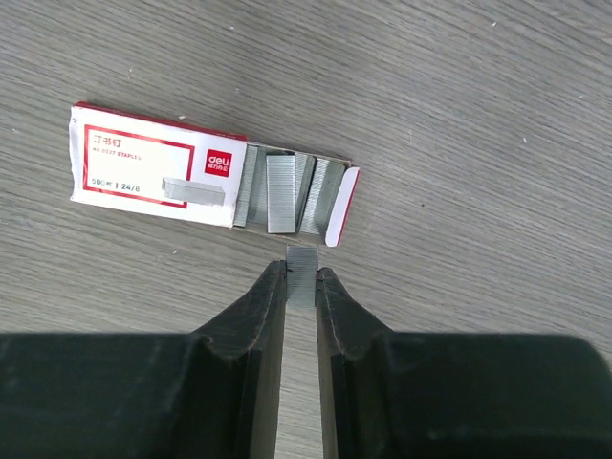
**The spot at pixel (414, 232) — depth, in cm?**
18.5 cm

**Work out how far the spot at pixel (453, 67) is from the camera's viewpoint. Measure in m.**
0.160 m

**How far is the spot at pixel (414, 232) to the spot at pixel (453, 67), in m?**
0.076 m

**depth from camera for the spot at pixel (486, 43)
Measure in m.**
0.158 m

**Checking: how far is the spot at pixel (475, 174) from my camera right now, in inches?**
7.0 in

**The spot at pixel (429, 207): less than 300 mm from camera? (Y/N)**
Y

